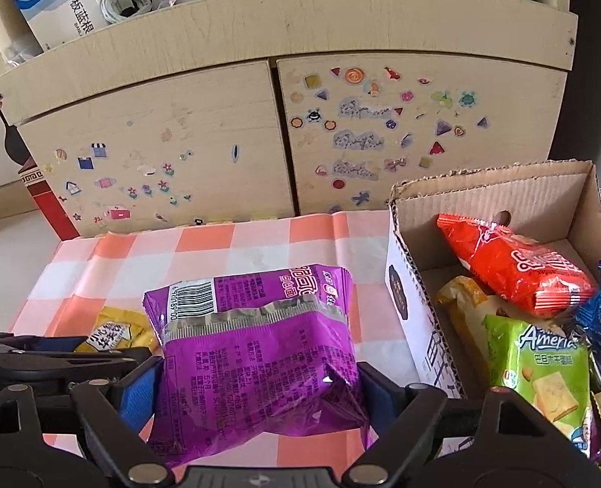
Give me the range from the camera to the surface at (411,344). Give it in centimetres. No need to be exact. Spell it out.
twenty-three centimetres
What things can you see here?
A purple packet, a black gripper, a cardboard box with red, green and other snack packets, a yellow packet, a checkered cloth and sticker-covered wooden panels.
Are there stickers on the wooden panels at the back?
Yes, lots of them.
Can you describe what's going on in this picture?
A black gripper is holding a purple packet above a checkered tablecloth, beside an open cardboard box of packaged snacks.
